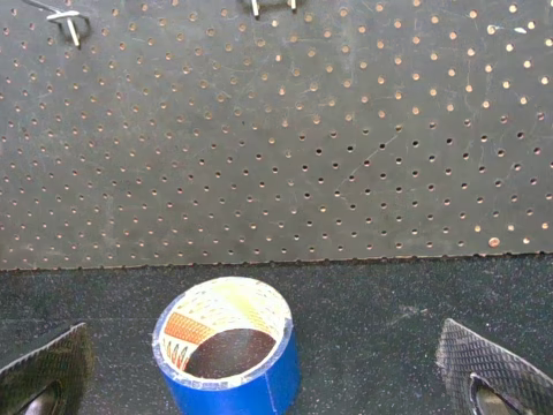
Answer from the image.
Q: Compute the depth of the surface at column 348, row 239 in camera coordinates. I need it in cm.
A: 34.0 centimetres
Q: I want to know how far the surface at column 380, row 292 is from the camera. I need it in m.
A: 0.311 metres
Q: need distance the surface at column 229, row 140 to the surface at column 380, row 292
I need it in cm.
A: 17.8 centimetres
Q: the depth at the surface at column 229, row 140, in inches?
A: 12.6 inches
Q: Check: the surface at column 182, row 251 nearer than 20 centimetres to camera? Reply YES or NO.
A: NO
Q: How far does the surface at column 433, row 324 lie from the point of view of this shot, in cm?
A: 27.7 centimetres
